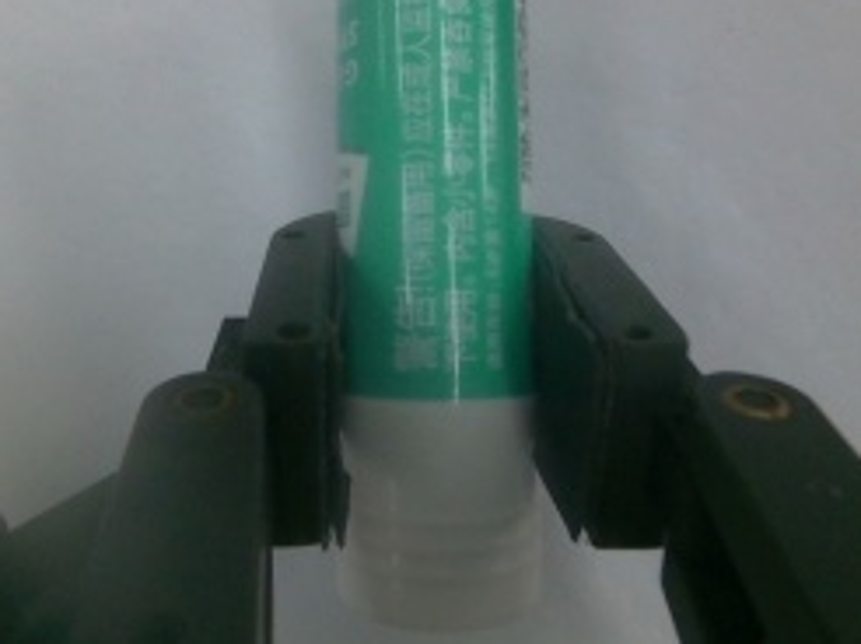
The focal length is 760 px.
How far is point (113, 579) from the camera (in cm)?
4.9
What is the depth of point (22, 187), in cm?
14.2
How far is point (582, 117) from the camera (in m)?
0.14
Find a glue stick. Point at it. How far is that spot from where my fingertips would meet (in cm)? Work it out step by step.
Where the fingertips would meet: pixel (423, 274), depth ≈ 11.2 cm
Glue stick: pixel (439, 561), depth ≈ 8.2 cm
Ahead = object depth - fingertip depth = 8.2 - 11.2 = -3.0 cm
Right of the fingertips ≈ -0.1 cm
Down from the fingertips ≈ 2.9 cm
Total distance = √(ahead² + right² + down²) = √((-3.0)² + (-0.1)² + 2.9²) = 4.2 cm
